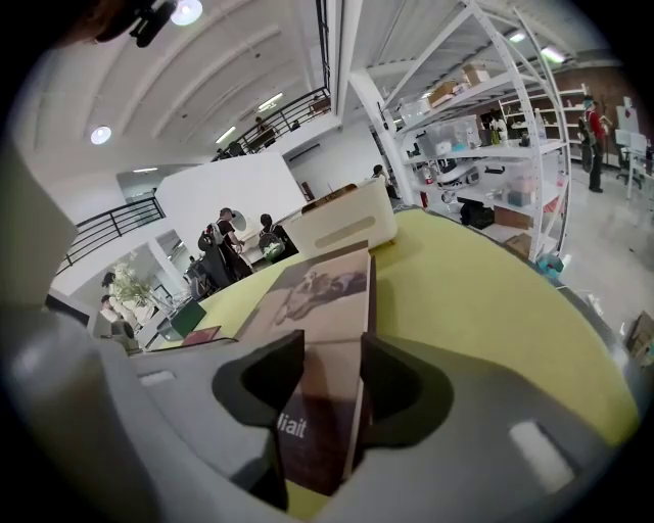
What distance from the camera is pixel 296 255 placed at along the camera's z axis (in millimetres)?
538

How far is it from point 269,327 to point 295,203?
135.49 inches

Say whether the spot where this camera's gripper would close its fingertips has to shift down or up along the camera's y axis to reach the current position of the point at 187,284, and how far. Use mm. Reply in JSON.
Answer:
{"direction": "down", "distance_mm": 699}

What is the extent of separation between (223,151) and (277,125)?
1.983 m

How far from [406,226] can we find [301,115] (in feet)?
18.294

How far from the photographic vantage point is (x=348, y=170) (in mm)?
5141

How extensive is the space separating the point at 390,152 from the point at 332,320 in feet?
8.834

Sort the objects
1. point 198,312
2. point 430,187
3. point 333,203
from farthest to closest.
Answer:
point 430,187 > point 198,312 > point 333,203

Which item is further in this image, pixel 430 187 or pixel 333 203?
pixel 430 187

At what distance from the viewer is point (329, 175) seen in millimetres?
5227

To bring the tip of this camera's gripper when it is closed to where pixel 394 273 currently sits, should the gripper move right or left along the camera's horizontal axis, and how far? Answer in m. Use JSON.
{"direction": "right", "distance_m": 0.107}

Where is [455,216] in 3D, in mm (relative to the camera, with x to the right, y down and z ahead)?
(1546, -514, 1594)

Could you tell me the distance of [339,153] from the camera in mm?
4862

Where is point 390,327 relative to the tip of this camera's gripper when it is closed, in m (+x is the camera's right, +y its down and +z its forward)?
(0.074, 0.026, 0.052)

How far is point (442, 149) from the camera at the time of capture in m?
1.070

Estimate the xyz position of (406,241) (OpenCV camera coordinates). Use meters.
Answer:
(0.150, -0.031, 0.290)

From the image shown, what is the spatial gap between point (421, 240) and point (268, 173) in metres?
3.524

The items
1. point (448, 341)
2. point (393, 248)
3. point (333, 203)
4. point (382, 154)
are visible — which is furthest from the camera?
point (382, 154)

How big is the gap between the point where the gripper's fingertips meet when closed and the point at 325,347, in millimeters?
15

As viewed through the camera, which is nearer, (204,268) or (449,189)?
(449,189)

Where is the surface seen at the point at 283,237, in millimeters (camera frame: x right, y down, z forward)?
(-755, -316, 2392)

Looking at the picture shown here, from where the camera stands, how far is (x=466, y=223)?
1.376 m

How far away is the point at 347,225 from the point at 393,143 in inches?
98.31

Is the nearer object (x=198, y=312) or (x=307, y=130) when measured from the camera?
(x=198, y=312)

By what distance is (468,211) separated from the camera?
4.278 feet

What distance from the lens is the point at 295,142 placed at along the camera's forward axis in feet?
12.263

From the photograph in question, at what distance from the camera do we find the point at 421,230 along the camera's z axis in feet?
0.978
